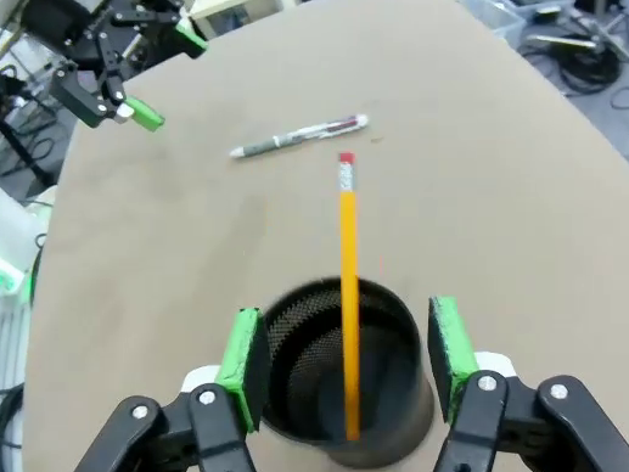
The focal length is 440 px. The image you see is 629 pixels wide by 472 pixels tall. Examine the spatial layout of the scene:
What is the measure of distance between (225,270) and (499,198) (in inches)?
8.98

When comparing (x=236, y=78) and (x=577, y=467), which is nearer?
(x=577, y=467)

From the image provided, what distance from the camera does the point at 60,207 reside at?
1.646ft

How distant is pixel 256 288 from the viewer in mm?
342

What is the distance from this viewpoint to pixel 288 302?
21.6cm

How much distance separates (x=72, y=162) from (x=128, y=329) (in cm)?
32.9

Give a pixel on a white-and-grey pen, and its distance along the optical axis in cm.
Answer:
(297, 136), 42.2 cm

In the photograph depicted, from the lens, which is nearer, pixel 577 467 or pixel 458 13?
pixel 577 467

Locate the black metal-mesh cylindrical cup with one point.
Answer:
(305, 352)

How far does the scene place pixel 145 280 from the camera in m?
0.38

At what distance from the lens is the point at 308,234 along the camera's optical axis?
0.36 metres

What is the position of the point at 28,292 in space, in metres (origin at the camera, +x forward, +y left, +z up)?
(0.626, 0.478, -0.096)

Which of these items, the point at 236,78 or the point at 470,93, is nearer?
the point at 470,93

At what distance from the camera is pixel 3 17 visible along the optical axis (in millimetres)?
248

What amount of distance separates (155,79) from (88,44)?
32.7 centimetres

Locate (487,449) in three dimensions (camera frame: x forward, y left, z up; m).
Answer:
(0.077, -0.034, -0.043)

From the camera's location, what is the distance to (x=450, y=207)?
0.33m

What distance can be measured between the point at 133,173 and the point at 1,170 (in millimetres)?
2808

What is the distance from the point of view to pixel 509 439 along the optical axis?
0.09m

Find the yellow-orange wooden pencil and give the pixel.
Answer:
[348,253]
